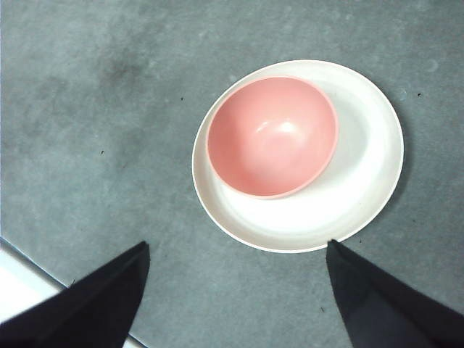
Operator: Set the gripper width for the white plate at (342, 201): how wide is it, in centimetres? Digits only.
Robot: 20.3
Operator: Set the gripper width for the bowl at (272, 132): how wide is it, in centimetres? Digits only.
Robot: 11.9
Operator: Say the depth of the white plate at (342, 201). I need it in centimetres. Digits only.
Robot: 30.5
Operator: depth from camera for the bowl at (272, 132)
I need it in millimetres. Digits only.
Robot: 356
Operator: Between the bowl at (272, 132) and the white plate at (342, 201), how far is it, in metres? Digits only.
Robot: 0.105
